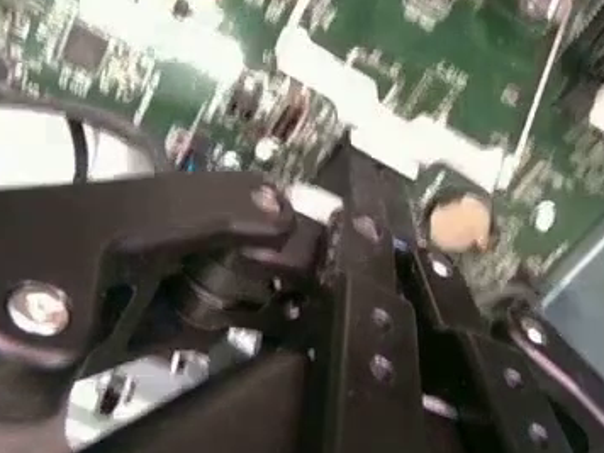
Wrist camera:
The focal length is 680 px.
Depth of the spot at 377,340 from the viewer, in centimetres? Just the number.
8.8
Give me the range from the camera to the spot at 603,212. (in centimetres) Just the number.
21.4
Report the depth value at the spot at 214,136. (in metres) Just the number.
0.202
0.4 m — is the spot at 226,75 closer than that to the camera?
Yes
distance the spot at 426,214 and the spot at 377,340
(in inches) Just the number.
5.1
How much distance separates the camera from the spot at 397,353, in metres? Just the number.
0.087
